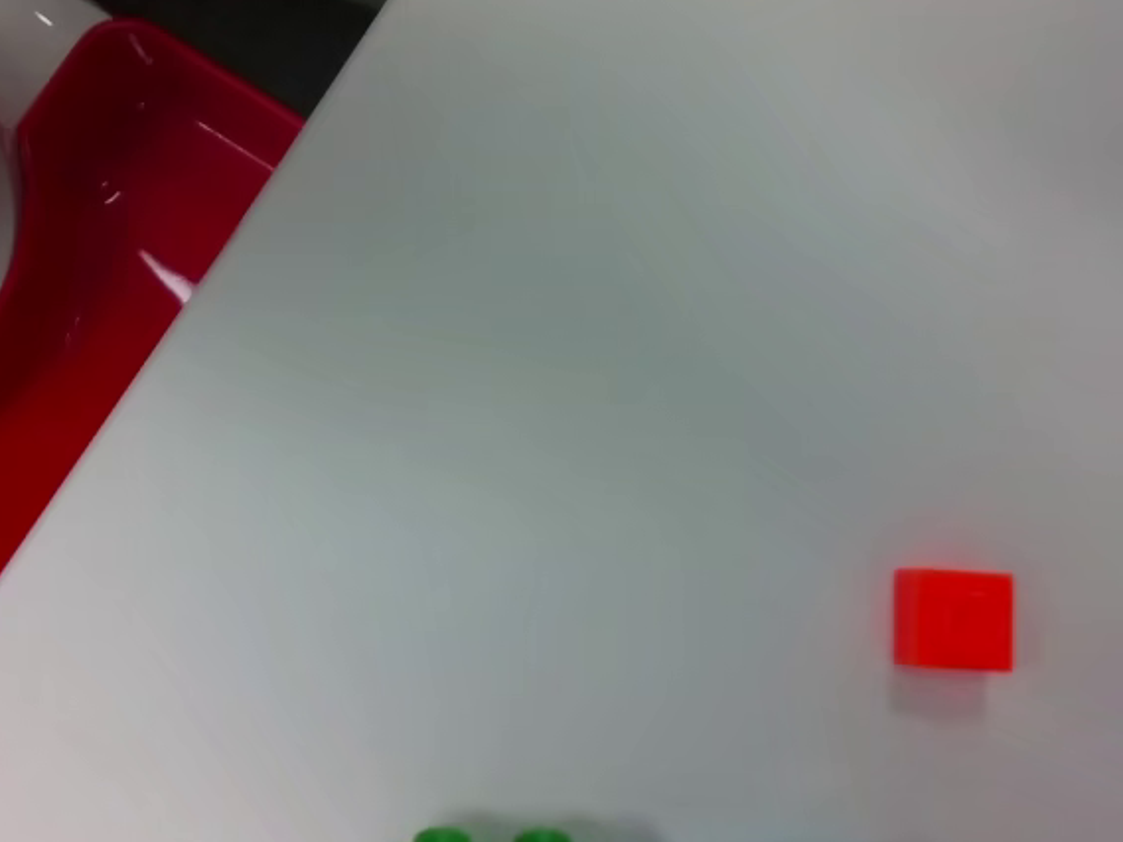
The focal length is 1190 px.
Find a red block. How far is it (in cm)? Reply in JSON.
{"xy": [954, 614], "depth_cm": 18.9}
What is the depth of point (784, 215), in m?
0.206
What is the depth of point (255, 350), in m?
0.199
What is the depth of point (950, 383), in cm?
20.3
